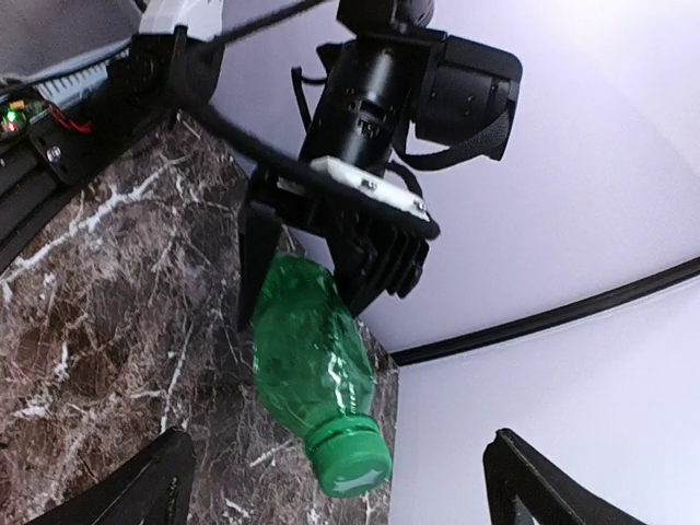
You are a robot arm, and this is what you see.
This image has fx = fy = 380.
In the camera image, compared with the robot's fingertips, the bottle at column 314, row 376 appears higher.
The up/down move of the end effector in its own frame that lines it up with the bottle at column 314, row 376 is 2.5 cm down.
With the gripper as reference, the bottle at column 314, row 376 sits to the left.
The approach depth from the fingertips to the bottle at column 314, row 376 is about 5.9 cm.
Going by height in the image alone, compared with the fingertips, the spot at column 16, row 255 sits higher.
